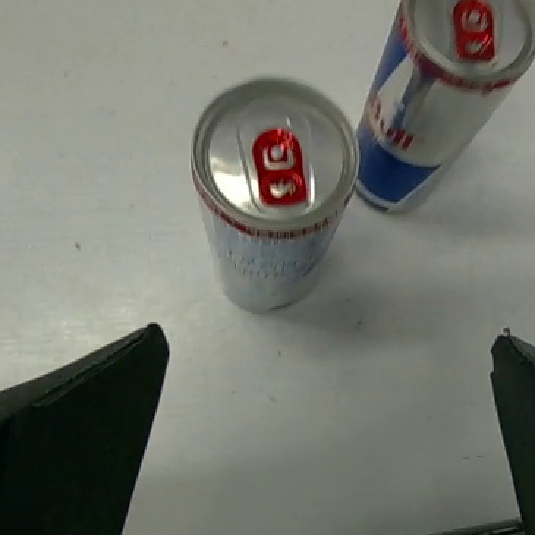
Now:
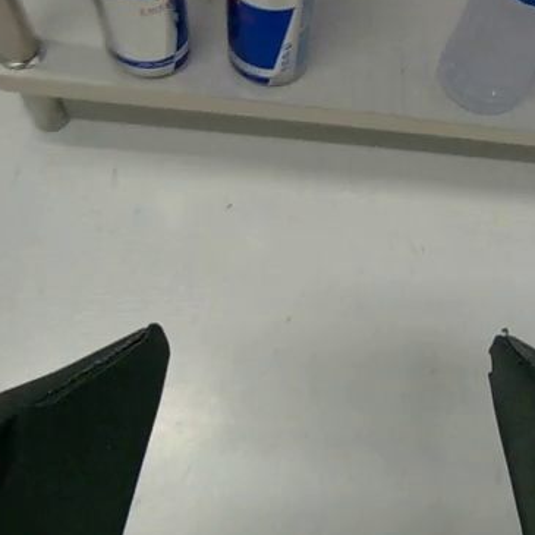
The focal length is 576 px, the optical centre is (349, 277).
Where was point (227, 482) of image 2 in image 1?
[179, 221]
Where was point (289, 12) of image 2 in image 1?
moved
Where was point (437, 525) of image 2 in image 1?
[421, 245]
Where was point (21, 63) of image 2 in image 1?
out of view
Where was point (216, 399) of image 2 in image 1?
[153, 137]
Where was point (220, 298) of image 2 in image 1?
[142, 29]
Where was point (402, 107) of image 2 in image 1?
out of view
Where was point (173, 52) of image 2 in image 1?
out of view
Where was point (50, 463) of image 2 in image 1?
on the gripper
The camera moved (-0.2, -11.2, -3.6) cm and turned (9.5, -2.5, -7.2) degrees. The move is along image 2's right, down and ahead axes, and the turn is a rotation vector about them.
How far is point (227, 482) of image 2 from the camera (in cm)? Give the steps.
Match in image 1: (179, 221)
Lens distortion: small
Corrected for the turn = (179, 221) rotated by (-9.5, 2.5, 7.2) degrees = (209, 298)
Disparity in y = 298 - 482 = -184 px
Pixels from centre = 298 - 277 = 21 px
Depth = (focal length × move down - pixels from centre × move ahead) / disparity = (576 × (-11.2) - 21 × (-3.6)) / (-184) = (-6451.2 - (-75.6)) / (-184) = -6375.6 / (-184) = 34.6 cm
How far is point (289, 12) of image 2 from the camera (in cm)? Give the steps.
Match in image 1: it moved, so can't triangulate
Depth ≈ 32.5 cm
